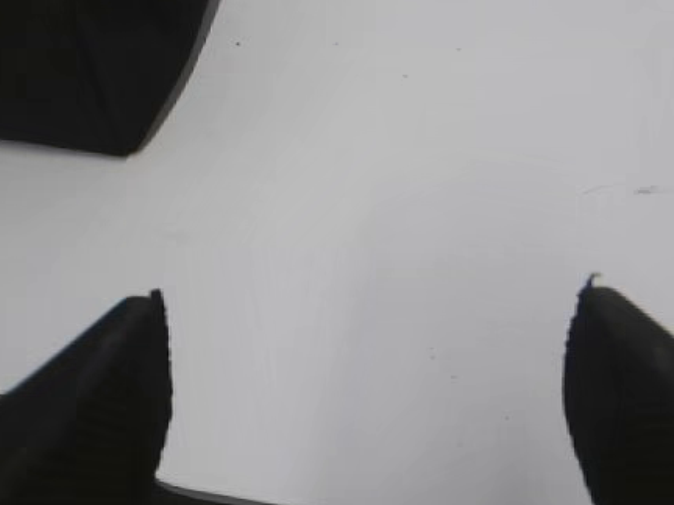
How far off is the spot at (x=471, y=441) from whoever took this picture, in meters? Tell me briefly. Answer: The camera sees the spot at (x=471, y=441) at a depth of 0.305 m.
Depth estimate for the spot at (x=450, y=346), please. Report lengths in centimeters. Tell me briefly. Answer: The spot at (x=450, y=346) lies at roughly 32.4 cm from the camera.
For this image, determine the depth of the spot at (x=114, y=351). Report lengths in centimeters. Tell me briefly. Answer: The camera is separated from the spot at (x=114, y=351) by 10.0 cm.
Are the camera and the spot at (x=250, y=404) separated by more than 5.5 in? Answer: Yep.
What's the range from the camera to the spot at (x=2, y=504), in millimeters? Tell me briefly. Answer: Along the camera's viewing axis, the spot at (x=2, y=504) is 72 mm out.
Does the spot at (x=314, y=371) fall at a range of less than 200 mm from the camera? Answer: Nope.
